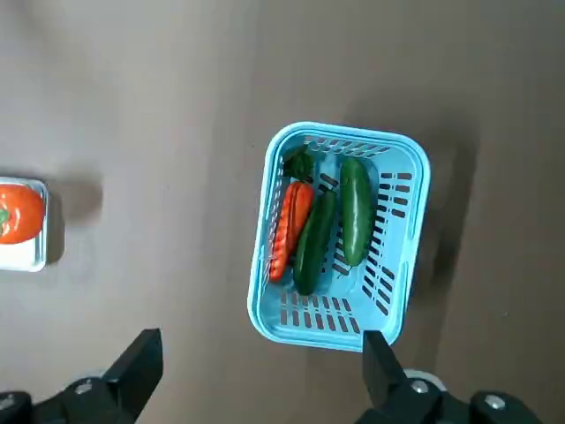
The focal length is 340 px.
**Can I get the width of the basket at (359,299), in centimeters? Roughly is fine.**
20 cm

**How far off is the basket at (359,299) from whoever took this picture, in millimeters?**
545 mm

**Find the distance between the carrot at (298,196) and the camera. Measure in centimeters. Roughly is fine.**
52 cm

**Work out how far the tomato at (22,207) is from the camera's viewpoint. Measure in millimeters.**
472 mm

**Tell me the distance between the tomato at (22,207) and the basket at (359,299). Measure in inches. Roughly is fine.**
20 in

